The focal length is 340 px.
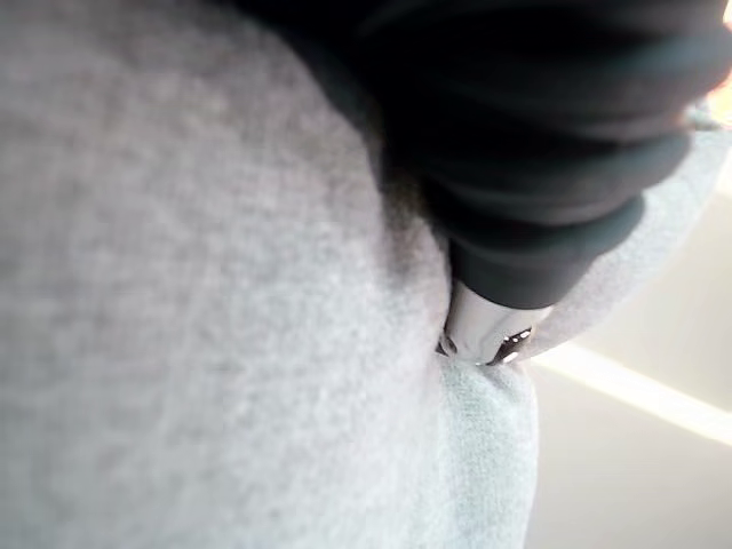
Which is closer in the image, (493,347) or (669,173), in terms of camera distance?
(669,173)

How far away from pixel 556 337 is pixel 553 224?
6.3 cm

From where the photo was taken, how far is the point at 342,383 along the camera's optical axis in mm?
68

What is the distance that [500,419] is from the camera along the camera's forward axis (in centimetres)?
10.5

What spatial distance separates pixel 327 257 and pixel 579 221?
0.04m

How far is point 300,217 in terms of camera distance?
0.06 metres

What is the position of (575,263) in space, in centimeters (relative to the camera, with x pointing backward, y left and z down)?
(-6.8, -3.9, -0.4)

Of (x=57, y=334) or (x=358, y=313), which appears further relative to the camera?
(x=358, y=313)

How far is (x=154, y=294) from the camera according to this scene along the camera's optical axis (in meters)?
0.05

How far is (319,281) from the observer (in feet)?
0.21

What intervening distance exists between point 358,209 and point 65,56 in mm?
44

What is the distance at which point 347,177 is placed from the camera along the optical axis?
0.211 feet

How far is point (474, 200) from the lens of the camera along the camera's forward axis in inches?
2.53

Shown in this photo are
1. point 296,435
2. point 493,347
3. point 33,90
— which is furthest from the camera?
point 493,347

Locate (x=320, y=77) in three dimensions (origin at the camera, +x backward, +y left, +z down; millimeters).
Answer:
(-57, 9, -33)

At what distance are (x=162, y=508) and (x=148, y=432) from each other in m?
0.01

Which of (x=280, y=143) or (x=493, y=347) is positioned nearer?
(x=280, y=143)

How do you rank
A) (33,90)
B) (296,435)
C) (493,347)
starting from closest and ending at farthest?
(33,90) → (296,435) → (493,347)

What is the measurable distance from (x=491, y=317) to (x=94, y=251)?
7.5cm

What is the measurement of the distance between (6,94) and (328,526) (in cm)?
8.1

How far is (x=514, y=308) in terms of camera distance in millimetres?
77

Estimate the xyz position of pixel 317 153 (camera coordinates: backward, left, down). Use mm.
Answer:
(-60, 10, -22)

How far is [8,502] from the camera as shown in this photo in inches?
1.49
